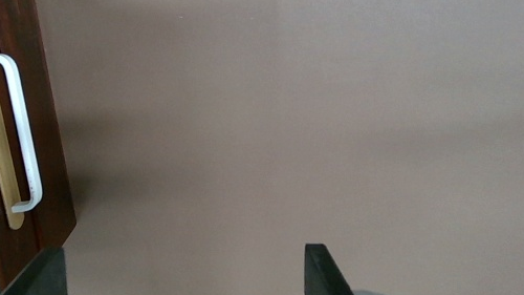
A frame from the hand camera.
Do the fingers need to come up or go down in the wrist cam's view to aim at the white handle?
up
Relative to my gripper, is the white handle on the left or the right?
left
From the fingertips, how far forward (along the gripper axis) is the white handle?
10.2 inches
